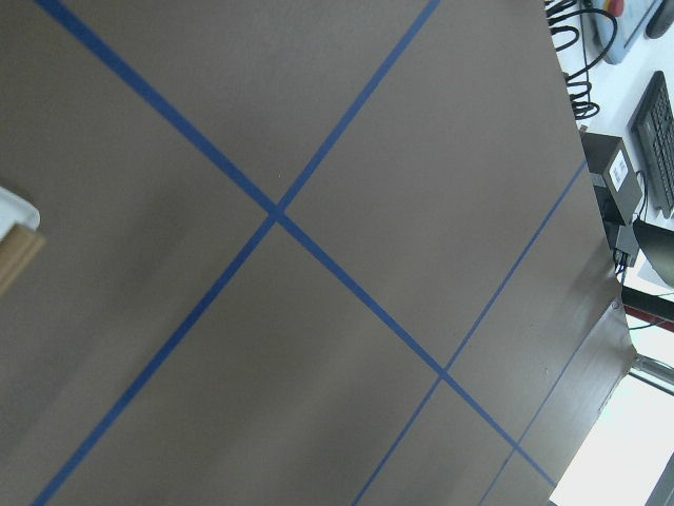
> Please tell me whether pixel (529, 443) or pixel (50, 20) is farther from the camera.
pixel (529, 443)
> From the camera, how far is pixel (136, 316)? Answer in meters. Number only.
0.372
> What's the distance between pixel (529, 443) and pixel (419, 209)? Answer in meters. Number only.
0.713
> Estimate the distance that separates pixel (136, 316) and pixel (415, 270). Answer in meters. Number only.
0.320
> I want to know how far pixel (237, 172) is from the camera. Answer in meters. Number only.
0.388
